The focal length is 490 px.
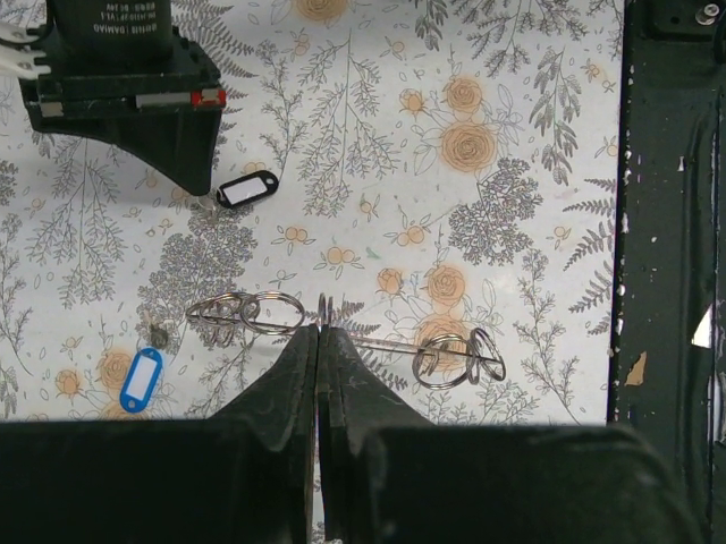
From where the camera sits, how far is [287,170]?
370 millimetres

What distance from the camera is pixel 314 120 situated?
0.38 metres

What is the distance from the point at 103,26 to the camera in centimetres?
22.8

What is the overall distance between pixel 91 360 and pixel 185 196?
143mm

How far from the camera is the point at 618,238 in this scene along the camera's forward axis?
1.169 feet

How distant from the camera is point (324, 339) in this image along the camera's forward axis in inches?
5.04

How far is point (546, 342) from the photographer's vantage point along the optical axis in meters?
0.34

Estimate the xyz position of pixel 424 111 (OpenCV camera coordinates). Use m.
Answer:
(0.046, -0.122, 0.375)

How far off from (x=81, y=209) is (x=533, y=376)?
36.2cm

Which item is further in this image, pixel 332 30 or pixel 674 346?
pixel 332 30

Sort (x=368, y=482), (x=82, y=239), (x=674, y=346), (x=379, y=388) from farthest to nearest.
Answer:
(x=82, y=239), (x=674, y=346), (x=379, y=388), (x=368, y=482)

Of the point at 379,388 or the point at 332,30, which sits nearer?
the point at 379,388

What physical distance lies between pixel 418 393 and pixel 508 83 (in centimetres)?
24.2

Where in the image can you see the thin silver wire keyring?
[248, 311]

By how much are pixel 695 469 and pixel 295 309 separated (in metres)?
0.28

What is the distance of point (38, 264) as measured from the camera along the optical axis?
0.36 m

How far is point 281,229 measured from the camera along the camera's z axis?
363mm

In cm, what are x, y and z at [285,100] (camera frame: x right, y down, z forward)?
(-6.2, -13.5, 38.0)
